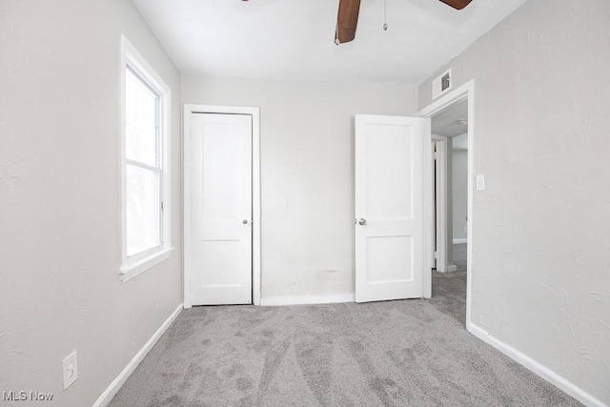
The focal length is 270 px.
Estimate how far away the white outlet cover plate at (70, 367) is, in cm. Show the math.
Opposite edges: (75, 350), (64, 389)
True size ~ 18.0 cm
Size in the image = sqrt((75 - 64)**2 + (389 - 350)**2) = 41 px
Distance from the camera = focal length * true size / size in the image = 270 * 18.0 / 41 = 118.5 cm
